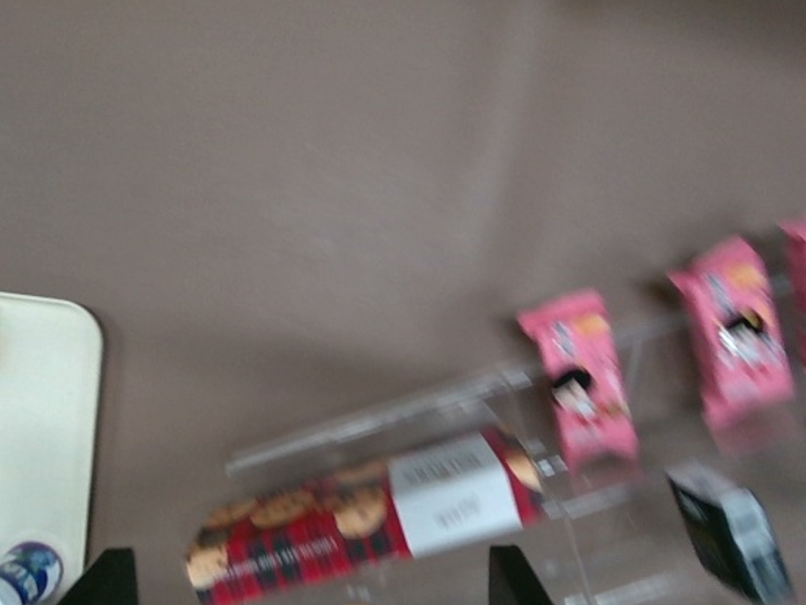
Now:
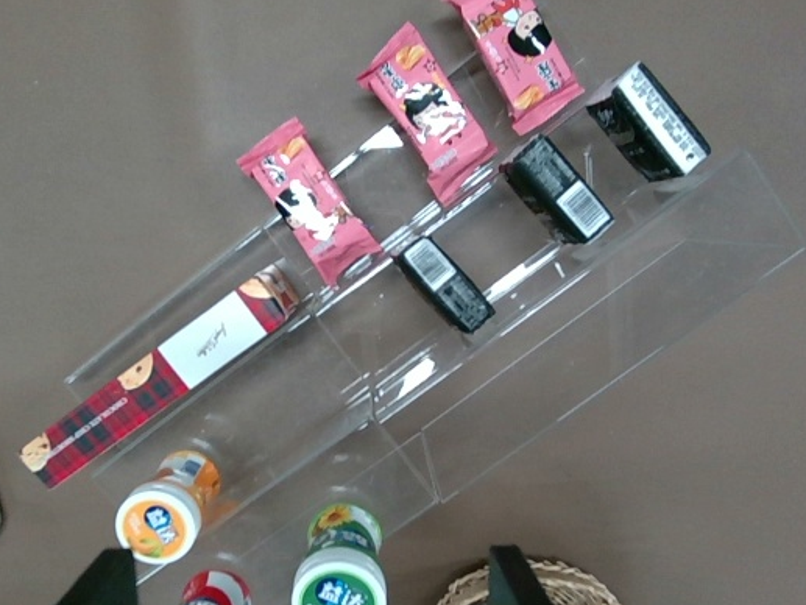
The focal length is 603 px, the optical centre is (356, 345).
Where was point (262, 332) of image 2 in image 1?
[517, 525]
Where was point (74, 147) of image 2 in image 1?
[325, 225]
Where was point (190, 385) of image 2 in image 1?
[415, 554]
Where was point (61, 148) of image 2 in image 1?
[311, 222]
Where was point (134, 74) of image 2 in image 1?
[419, 175]
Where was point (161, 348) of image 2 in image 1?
[398, 500]
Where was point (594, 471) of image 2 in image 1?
out of view
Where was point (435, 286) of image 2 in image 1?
[745, 547]
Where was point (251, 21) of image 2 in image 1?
[559, 167]
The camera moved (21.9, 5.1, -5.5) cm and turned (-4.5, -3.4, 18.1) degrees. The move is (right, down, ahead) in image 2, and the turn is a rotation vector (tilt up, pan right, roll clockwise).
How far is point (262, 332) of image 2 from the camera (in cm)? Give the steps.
Match in image 1: (517, 525)
Lens distortion: small
Corrected for the turn = (517, 525) rotated by (4.5, 3.4, -18.1) degrees = (594, 414)
Disparity in x = 594 − 262 = 332 px
Pixels from centre = 594 − 356 = 238 px
Depth = (focal length × move right − pixels from centre × move ahead) ÷ disparity = (603 × 21.9 − 238 × (-5.5)) ÷ 332 = (13205.7 − (-1309)) ÷ 332 = 14514.7 ÷ 332 = 43.7 cm
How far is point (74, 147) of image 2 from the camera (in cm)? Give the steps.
Match in image 1: (325, 225)
Lens distortion: small
Corrected for the turn = (325, 225) rotated by (4.5, 3.4, -18.1) degrees = (316, 186)
Disparity in x = 316 − 74 = 242 px
Pixels from centre = 316 − 356 = -40 px
Depth = (focal length × move right − pixels from centre × move ahead) ÷ disparity = (603 × 21.9 − (-40) × (-5.5)) ÷ 242 = (13205.7 − 220) ÷ 242 = 12985.7 ÷ 242 = 53.7 cm
